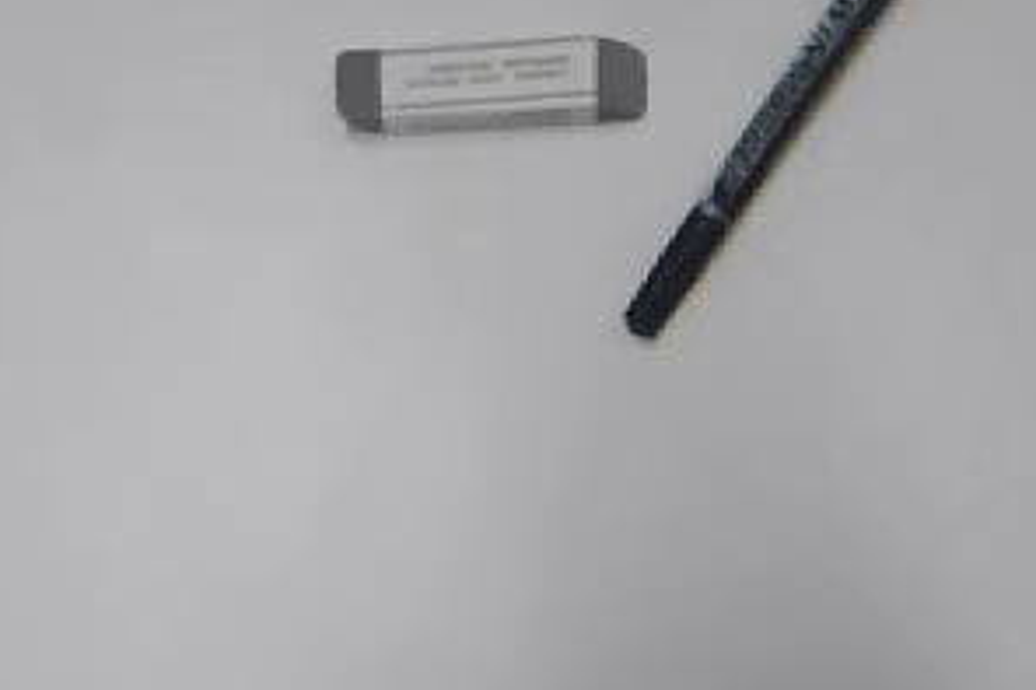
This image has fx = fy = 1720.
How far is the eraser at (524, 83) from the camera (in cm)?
36.3
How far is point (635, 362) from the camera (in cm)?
36.1
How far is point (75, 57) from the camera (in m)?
0.384
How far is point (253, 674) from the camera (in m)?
0.362
